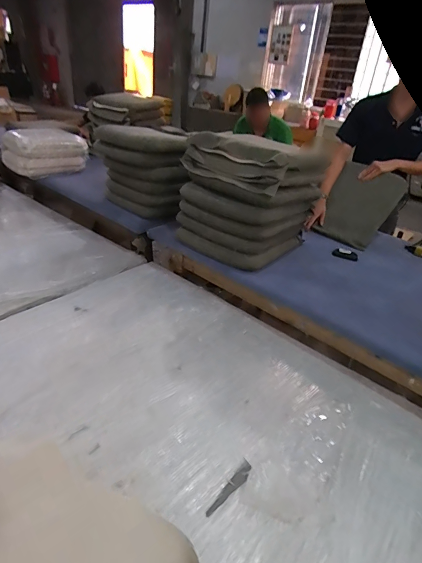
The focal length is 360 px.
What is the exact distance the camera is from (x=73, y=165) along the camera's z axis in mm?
2275

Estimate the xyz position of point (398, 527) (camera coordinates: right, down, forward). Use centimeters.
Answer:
(40.8, 53.6, 77.9)

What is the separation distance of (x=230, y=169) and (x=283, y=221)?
0.938 ft

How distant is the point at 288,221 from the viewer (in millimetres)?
1439

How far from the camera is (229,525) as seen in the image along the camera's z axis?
75.1 centimetres

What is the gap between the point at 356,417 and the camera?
100.5 cm

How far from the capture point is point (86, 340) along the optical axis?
46.95 inches

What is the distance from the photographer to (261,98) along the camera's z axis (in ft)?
8.222

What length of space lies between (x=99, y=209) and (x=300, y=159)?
1.127 meters

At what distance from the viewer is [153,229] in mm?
1703

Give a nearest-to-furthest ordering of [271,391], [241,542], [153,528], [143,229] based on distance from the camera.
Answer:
[153,528] → [241,542] → [271,391] → [143,229]

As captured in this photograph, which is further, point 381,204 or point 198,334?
point 381,204

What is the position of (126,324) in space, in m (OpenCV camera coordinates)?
(-0.303, 0.153, 1.275)

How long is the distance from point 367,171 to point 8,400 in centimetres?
174.5

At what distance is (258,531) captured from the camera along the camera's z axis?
29.10 inches

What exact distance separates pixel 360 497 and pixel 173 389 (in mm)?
536

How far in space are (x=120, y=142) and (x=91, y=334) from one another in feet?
2.963

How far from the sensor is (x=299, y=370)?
1.165m

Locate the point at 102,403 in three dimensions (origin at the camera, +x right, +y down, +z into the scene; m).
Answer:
(-0.294, 0.330, 0.970)

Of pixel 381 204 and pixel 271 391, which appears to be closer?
pixel 271 391

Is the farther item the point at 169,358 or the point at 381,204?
the point at 381,204

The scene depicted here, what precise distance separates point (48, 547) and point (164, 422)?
1.648ft

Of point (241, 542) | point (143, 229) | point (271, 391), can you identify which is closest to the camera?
point (241, 542)
